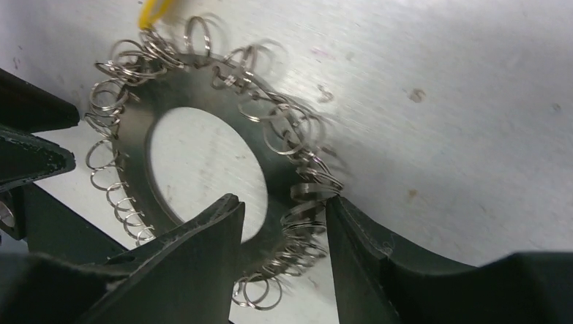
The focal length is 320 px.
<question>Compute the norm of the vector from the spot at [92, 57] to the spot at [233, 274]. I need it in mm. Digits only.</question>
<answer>157</answer>
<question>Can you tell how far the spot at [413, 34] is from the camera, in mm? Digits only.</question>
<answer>114</answer>
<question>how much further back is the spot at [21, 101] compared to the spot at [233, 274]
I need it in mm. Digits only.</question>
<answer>56</answer>
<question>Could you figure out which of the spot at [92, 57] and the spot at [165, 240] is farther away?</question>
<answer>spot at [92, 57]</answer>
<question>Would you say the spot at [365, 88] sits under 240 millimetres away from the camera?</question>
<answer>Yes.</answer>
